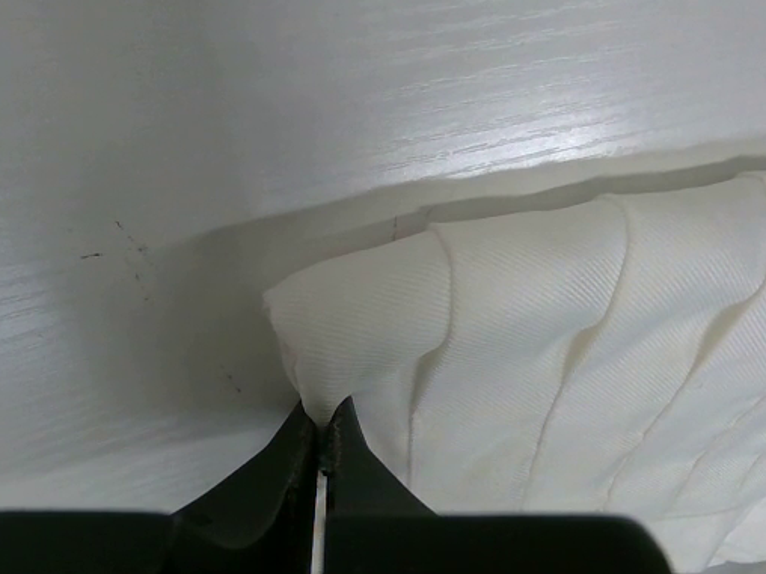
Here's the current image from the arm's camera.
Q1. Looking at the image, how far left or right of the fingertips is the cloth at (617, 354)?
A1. 76 mm right, more or less.

